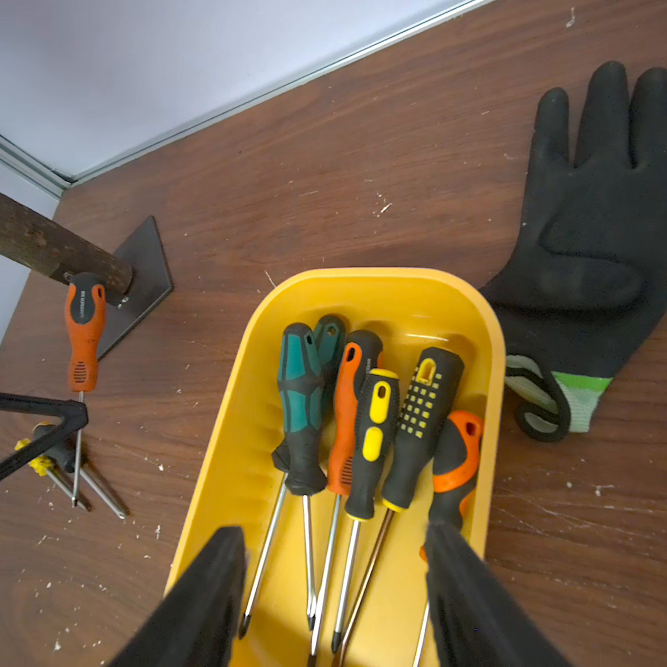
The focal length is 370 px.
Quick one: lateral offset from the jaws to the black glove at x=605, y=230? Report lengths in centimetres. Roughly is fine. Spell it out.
Sixteen centimetres to the right.
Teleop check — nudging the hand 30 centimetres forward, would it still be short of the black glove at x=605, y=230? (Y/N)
N.
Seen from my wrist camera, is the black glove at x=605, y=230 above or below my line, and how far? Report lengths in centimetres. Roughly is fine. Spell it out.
Four centimetres up.
